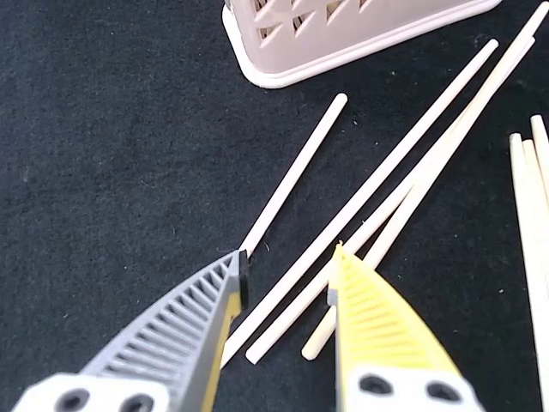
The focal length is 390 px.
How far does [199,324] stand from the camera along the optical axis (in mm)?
96

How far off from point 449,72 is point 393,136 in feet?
0.144

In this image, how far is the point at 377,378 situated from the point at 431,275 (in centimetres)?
8.7

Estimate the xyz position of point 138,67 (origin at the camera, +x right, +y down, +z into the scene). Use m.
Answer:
(-0.070, -0.074, 0.216)

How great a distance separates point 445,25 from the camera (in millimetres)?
196

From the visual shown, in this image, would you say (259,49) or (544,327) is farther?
(259,49)

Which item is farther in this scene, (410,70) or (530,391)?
(410,70)

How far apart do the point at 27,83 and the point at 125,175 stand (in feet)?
0.305

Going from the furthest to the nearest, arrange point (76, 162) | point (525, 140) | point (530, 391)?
point (76, 162) → point (525, 140) → point (530, 391)

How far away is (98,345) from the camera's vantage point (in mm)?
163

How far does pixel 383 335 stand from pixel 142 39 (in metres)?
0.204

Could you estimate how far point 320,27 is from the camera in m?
0.176

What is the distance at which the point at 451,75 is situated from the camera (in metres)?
0.185

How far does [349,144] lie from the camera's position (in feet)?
0.589

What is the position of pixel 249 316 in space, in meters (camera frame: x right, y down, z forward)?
(-0.006, 0.046, 0.157)

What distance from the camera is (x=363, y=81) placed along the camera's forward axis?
0.191 metres

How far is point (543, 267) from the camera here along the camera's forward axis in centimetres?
14.6

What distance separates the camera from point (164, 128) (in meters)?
0.198

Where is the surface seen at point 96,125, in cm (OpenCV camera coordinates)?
(-8.8, -3.9, 20.5)

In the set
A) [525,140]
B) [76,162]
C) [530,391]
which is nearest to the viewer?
[530,391]

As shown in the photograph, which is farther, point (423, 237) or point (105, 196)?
point (105, 196)

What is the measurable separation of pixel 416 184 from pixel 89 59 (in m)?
0.189

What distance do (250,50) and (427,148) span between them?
9.3 cm
